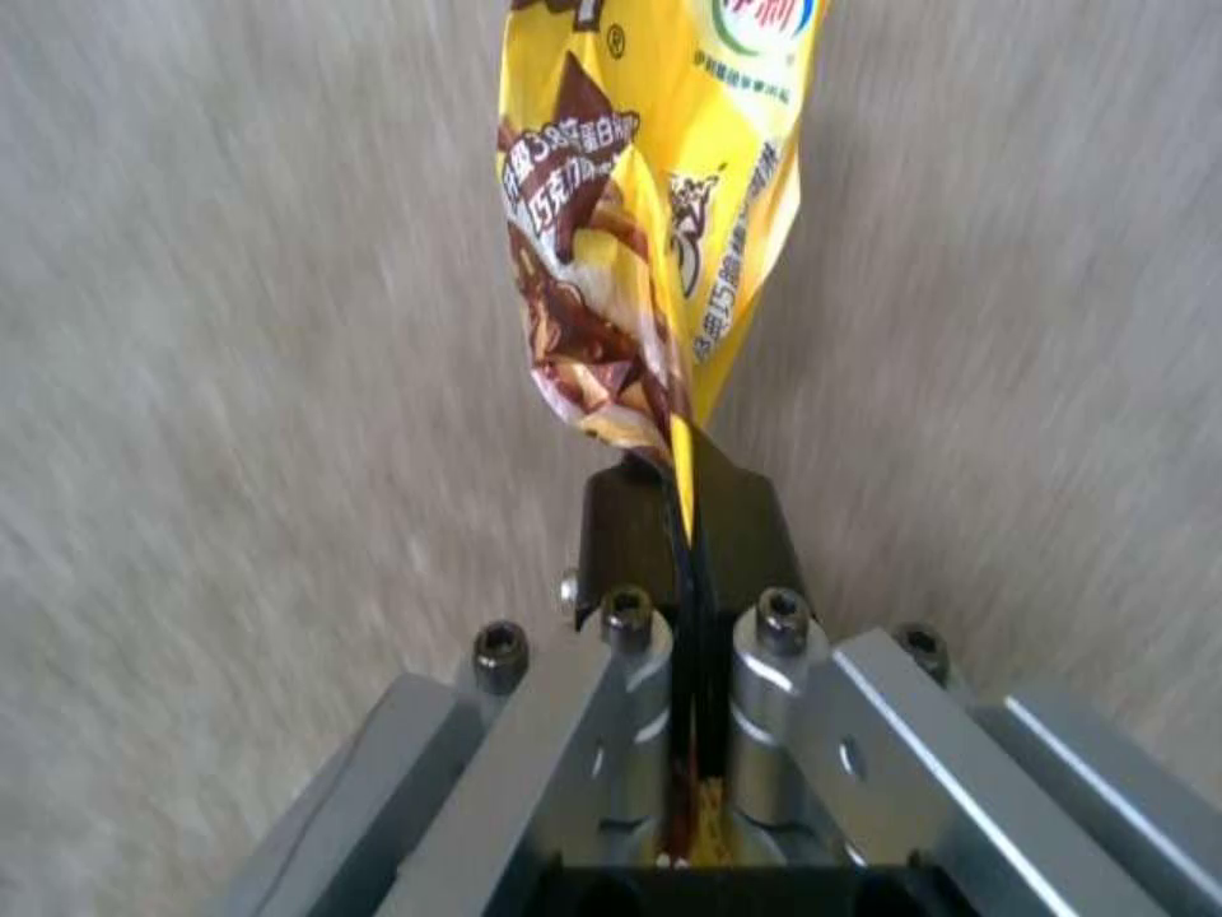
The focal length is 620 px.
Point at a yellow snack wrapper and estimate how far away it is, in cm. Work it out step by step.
Location: (647, 142)
Edges: (509, 234), (769, 271)
Span in pixels = √((769 - 509)² + (271 - 234)²) = 263 px
Physical span ≈ 5.3 cm
Depth = focal length × physical span / span in pixels = 620 × 5.3 / 263 = 12.5 cm
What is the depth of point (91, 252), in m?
0.17
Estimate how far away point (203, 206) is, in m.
0.17
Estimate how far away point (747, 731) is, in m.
0.09
